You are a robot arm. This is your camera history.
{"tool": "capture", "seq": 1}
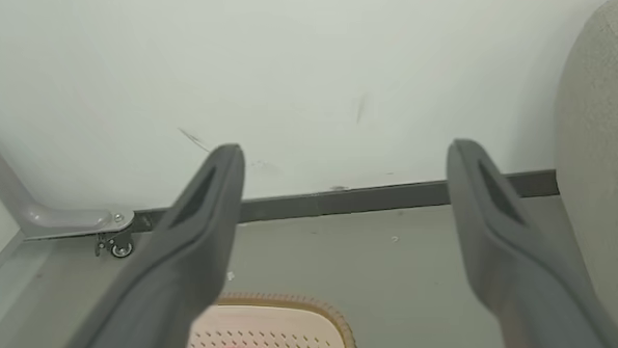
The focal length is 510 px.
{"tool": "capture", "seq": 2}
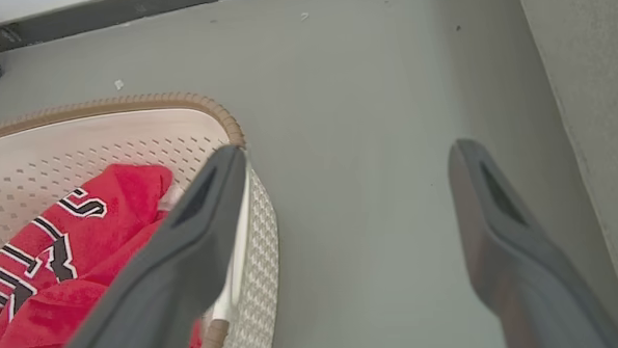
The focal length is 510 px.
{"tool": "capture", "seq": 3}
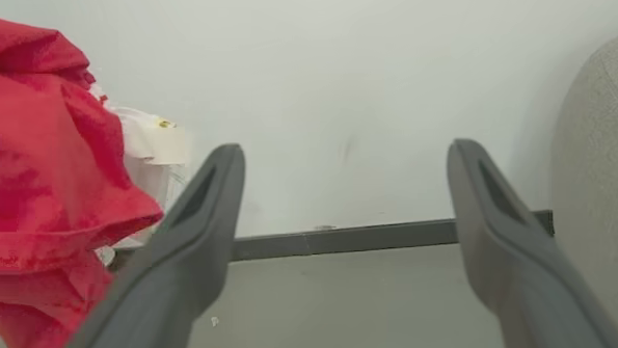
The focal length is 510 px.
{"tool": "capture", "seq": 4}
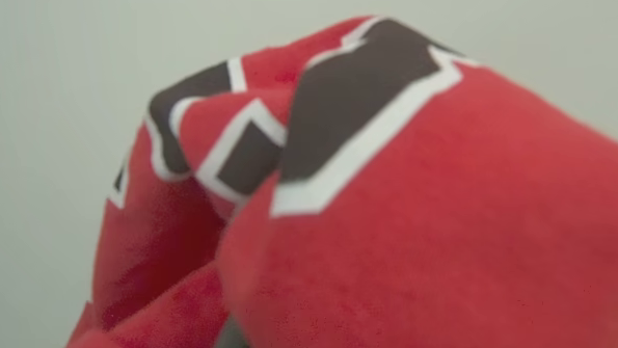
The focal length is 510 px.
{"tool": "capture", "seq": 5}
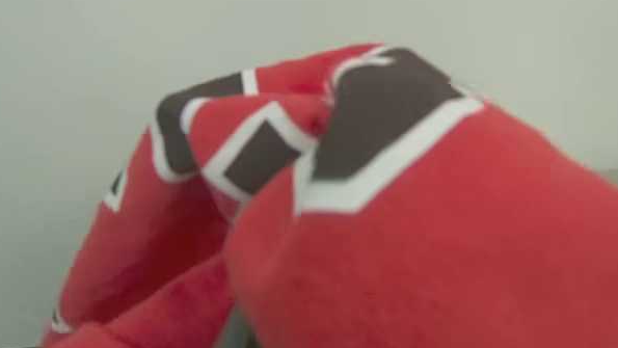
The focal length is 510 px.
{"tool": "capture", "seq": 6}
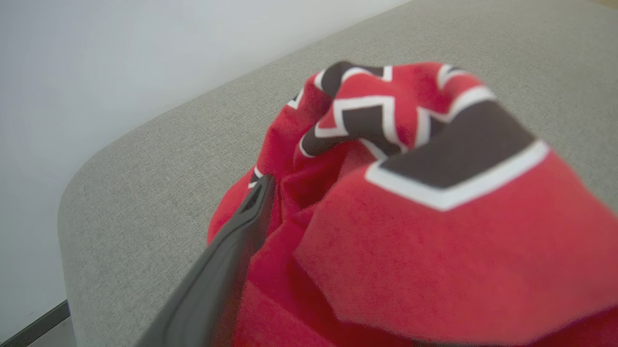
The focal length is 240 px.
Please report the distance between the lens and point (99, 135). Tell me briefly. Close to 0.331 meters.
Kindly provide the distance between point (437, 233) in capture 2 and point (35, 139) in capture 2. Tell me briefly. Best guess: 0.354 meters.
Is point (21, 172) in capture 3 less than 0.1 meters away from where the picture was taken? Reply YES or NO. NO.
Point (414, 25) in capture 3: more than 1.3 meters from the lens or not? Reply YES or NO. NO.
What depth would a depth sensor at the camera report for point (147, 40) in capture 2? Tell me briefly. 0.668 meters.
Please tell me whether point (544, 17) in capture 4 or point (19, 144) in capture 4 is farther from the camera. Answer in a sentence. Point (19, 144) in capture 4 is further away.
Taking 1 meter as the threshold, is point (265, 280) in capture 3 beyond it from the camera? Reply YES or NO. NO.
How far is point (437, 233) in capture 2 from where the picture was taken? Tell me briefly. 0.451 meters from the camera.
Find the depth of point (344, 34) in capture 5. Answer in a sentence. The depth is 0.617 meters.
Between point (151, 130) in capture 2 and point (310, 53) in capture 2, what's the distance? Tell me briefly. Roughly 0.230 meters.
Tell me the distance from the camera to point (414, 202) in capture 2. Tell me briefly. Looks like 0.469 meters.
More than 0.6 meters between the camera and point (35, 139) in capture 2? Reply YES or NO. NO.
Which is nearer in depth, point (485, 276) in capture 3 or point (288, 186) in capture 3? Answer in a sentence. Point (485, 276) in capture 3 is closest.
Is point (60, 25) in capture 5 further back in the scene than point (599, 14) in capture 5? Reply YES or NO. NO.
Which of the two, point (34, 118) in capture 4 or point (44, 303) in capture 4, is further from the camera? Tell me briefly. Point (44, 303) in capture 4.
